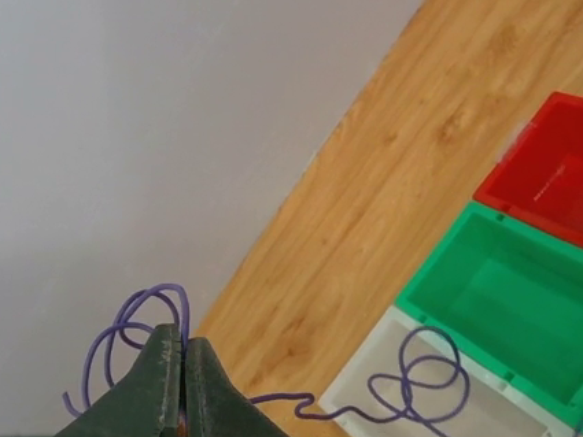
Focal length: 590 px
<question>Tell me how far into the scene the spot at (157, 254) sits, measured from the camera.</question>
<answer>I'd say 28.4 inches.</answer>
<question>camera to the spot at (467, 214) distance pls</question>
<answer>The depth is 22.9 inches.</answer>
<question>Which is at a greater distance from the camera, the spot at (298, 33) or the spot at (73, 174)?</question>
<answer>I'd go with the spot at (298, 33).</answer>
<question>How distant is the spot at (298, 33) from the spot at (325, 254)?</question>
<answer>I get 10.5 inches.</answer>
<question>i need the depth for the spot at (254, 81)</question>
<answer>28.3 inches.</answer>
